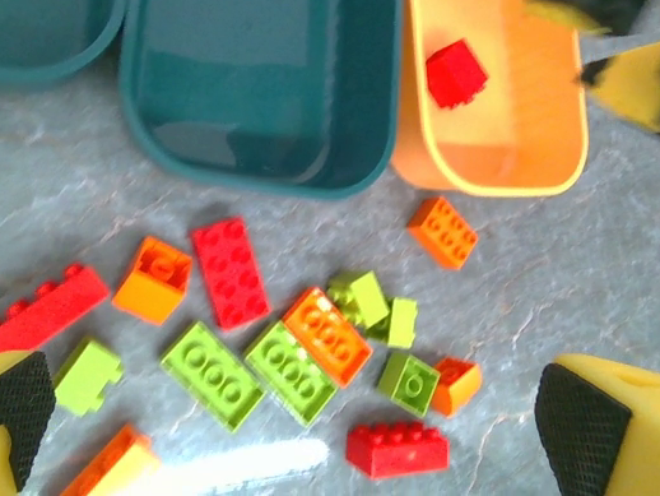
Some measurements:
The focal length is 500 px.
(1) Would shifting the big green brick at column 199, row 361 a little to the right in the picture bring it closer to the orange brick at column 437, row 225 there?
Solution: yes
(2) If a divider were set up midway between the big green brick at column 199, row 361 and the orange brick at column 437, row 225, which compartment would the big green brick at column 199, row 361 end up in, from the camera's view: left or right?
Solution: left
